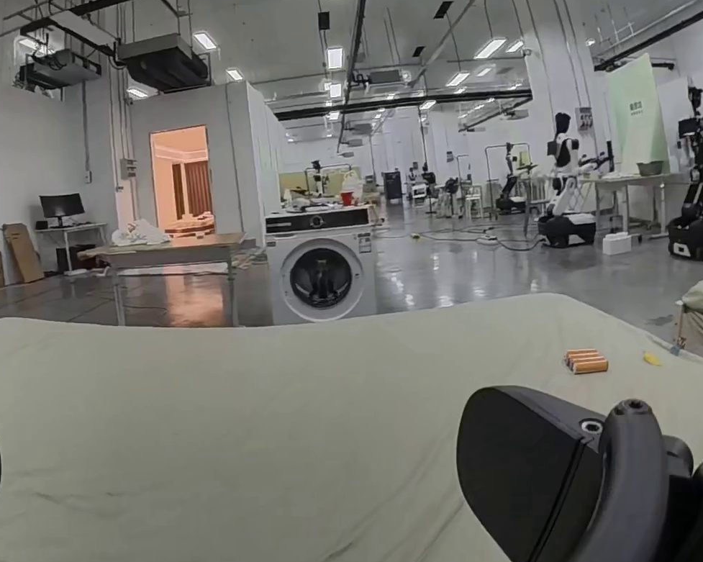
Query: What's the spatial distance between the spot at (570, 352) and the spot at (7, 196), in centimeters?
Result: 651
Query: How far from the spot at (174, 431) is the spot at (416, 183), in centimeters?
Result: 848
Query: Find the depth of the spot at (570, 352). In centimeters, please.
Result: 83
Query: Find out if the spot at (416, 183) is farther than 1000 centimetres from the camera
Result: No
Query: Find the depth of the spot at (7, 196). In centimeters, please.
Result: 432
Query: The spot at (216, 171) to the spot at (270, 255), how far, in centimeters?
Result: 534
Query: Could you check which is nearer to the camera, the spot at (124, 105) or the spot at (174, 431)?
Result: spot at (174, 431)
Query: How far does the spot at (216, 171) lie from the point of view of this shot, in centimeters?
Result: 690
